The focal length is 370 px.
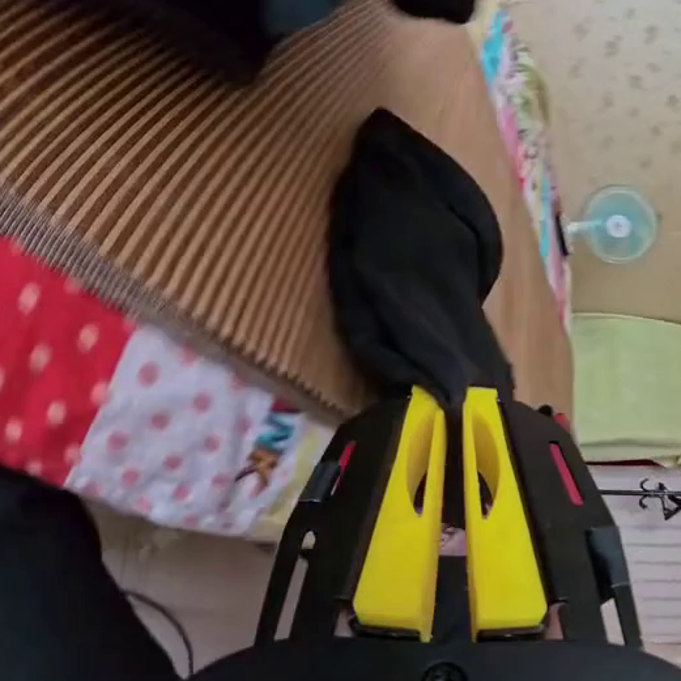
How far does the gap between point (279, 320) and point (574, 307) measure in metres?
2.458

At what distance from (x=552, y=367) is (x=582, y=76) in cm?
116.6

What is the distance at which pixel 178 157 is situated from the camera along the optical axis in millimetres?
169

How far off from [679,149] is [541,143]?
68.1cm

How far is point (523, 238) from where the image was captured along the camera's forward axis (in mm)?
799

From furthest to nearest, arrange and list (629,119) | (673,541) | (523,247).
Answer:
(673,541)
(629,119)
(523,247)

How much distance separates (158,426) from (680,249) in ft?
7.381

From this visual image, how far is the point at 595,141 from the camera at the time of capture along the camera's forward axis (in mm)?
1198

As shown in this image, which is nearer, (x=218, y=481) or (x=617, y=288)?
(x=218, y=481)

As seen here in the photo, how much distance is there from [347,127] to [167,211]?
180 millimetres

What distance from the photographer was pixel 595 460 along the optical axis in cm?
182.1

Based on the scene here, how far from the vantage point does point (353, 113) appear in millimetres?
290

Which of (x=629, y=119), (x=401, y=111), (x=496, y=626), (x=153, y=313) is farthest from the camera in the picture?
(x=629, y=119)

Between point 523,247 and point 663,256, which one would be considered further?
point 663,256

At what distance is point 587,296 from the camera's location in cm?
195.0

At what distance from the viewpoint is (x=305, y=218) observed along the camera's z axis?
236mm

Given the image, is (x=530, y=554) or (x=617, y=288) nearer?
(x=530, y=554)

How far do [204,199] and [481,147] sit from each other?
1.927ft

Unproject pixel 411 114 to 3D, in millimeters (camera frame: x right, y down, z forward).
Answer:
(62, -258, 379)

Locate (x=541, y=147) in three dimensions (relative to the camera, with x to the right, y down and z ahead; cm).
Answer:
(69.2, -76.3, 115.3)

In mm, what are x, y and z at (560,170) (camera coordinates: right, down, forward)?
(923, -813, 1381)

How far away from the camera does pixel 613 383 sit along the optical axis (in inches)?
70.36

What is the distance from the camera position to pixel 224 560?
77.7cm
